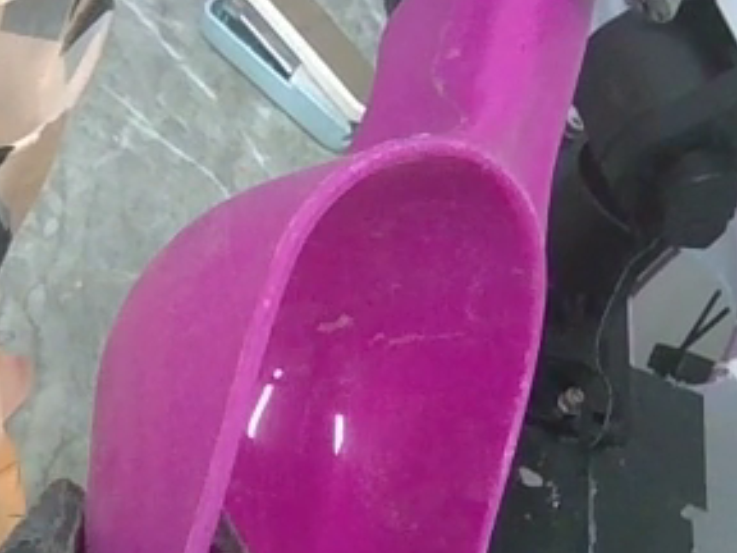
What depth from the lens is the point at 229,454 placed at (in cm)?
10.0

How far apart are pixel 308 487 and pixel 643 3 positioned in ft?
0.269

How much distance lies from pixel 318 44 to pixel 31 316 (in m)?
0.199

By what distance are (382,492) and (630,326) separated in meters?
0.434

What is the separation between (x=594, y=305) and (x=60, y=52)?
1.024 feet

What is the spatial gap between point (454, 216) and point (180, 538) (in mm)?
61

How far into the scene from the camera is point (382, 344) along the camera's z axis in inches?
6.30

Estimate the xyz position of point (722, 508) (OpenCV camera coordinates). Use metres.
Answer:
(0.160, 0.108, 0.532)

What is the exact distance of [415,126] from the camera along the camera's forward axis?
15.1 cm

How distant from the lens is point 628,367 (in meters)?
0.552

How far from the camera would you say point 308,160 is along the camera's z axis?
56.1 centimetres

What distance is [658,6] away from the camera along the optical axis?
16.2 cm

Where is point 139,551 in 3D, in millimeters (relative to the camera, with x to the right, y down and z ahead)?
(-22, 26, 102)

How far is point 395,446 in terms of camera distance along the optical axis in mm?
159

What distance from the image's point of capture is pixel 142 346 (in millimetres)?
125

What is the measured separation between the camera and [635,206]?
494 millimetres

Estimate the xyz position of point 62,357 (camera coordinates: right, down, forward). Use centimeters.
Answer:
(-12.6, 3.3, 43.9)
